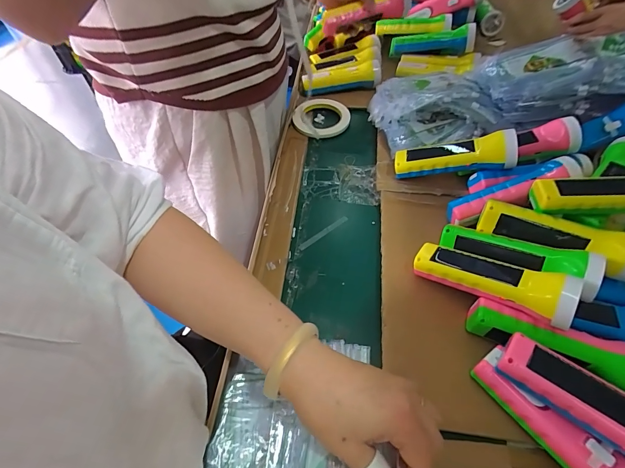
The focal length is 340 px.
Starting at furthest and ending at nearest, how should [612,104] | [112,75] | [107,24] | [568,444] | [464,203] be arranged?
[612,104], [464,203], [112,75], [107,24], [568,444]

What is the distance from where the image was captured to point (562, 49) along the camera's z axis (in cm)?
55.5

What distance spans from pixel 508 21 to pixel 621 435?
2.840ft

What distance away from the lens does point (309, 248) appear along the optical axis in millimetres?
481

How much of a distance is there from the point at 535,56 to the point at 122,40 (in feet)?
1.949

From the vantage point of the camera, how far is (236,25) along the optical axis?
382 mm

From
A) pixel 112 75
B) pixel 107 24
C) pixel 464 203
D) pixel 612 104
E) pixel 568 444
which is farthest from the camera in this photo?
pixel 612 104

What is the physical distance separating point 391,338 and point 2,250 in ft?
1.099

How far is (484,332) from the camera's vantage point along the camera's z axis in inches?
14.05

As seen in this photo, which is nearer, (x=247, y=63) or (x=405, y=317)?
(x=405, y=317)

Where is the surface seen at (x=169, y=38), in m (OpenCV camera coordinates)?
(-0.155, -0.211, 0.363)

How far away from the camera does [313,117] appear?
0.667 metres

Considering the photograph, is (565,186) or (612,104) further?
(612,104)

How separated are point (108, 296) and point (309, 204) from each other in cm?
34.0

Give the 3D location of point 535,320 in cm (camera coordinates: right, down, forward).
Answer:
(22.4, 8.7, 33.9)

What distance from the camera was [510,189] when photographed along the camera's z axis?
0.433 m

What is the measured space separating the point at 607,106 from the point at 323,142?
1.434 feet

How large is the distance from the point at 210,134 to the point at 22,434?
0.364 metres

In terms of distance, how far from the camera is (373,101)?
62.7 centimetres

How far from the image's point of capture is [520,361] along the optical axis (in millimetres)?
302

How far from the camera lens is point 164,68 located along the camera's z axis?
1.256 ft

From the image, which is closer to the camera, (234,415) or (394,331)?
(234,415)

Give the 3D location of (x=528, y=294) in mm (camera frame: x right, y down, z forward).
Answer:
(218, 61, 339)
